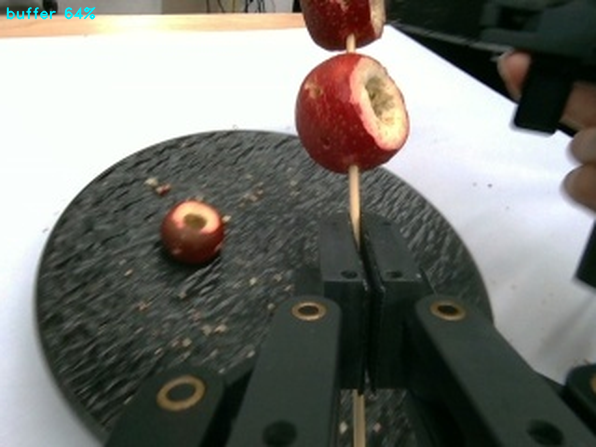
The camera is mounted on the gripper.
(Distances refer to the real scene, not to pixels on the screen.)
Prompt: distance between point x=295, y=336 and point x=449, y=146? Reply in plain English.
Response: The distance is about 13.2 inches.

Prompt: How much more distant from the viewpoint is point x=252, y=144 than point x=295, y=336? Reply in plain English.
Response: Point x=252, y=144 sits 7.8 inches further back.

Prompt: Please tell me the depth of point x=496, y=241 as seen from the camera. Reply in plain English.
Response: Estimated at 10.8 inches.

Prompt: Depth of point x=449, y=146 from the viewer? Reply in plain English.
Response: Approximately 14.1 inches.

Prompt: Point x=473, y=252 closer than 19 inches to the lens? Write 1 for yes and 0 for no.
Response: 1

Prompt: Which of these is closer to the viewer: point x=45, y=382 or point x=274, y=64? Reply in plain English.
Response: The closer one is point x=45, y=382.

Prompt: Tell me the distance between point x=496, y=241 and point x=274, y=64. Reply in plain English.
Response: I get 10.3 inches.

